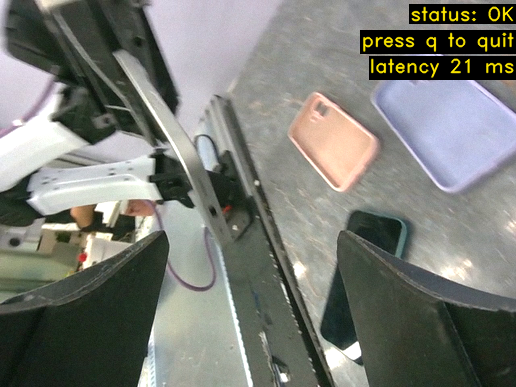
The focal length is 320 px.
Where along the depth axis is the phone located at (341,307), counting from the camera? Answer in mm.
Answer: 332 mm
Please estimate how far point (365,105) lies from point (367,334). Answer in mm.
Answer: 322 mm
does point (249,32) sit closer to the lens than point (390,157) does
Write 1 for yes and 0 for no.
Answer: 0
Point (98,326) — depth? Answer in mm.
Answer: 83 mm
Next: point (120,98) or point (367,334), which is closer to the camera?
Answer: point (367,334)
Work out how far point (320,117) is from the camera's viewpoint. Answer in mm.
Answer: 434 mm
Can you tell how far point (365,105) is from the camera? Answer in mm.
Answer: 377 mm
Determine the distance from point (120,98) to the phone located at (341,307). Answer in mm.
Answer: 288 mm
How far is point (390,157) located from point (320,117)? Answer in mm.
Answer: 132 mm
